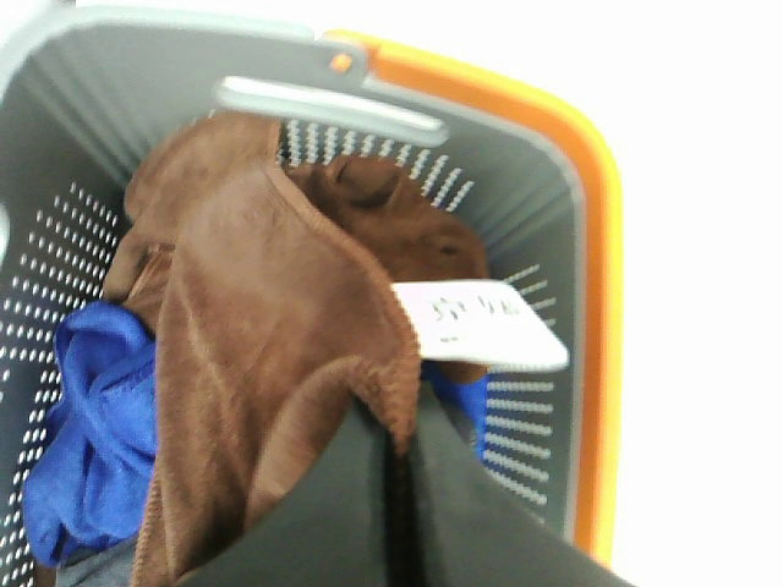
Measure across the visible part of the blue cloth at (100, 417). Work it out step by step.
Actual size ≈ 13.1 cm
Edge pixels: (71, 557), (124, 309)
Size in the image = sqrt((124 - 71)^2 + (557 - 309)^2) = 254 px
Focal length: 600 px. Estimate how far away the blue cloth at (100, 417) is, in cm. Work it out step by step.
Distance = focal length * actual size / size in the image = 600 * 13.1 / 254 = 30.9 cm
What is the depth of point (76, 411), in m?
0.310
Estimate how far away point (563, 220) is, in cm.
28.9
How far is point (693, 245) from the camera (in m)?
0.470
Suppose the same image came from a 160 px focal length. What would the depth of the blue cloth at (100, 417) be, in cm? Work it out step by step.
Distance = focal length * actual size / size in the image = 160 * 13.1 / 254 = 8.3 cm
